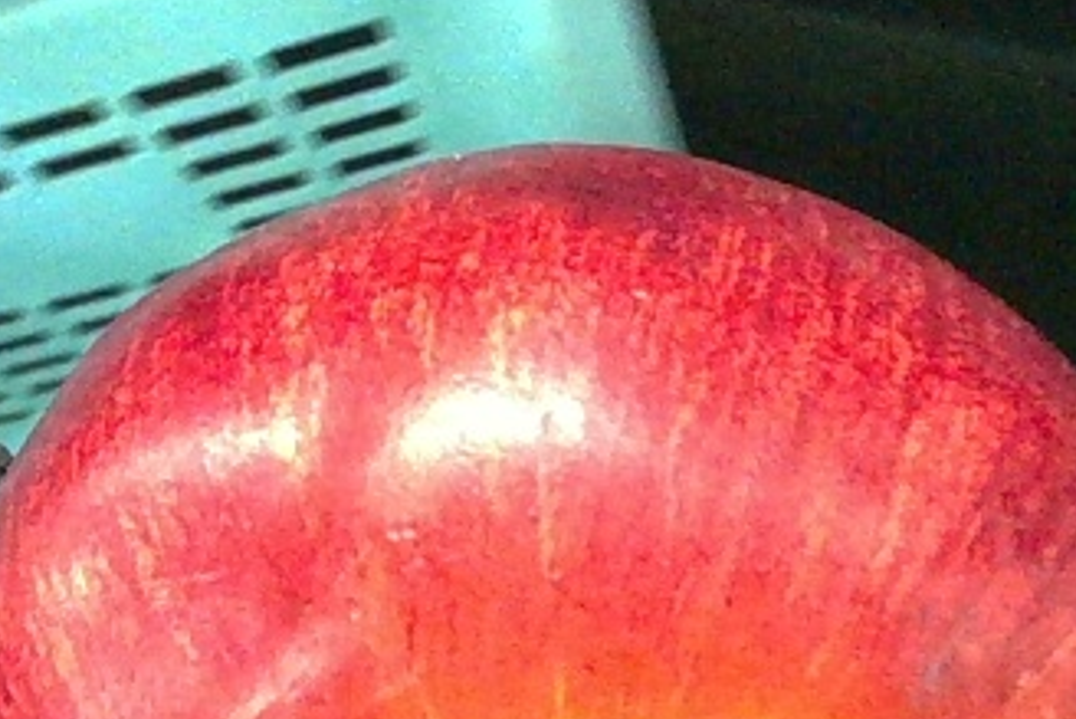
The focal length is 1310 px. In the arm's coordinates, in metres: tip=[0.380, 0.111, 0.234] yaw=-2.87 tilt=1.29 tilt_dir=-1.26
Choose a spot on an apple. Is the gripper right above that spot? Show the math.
Apple: at (569, 559)
Going straight down, the gripper lands at: (529, 499)
Offset right in the image ≈ 0.003 m
Offset up in the image ≈ -0.024 m
Image right, in the arm's axes = (cos(yaw), sin(yaw)) = (cos(-2.87), sin(-2.87)) = (-0.963, -0.268)
Image up, in the arm's axes = (-sin(yaw), cos(yaw)) = (0.268, -0.963)
Move = offset right * image right + offset up * image up = 0.003 * (-0.963, -0.268) + (-0.024) * (0.268, -0.963) = (-0.009, 0.022) m
Goal = tip + move = (0.380, 0.111) + (-0.009, 0.022) = (0.371, 0.133) m
Distance to move = sqrt((-0.009)^2 + 0.022^2) = 0.024 m
Lined up (within 0.02 m)? 0.024 >= 0.02, so no
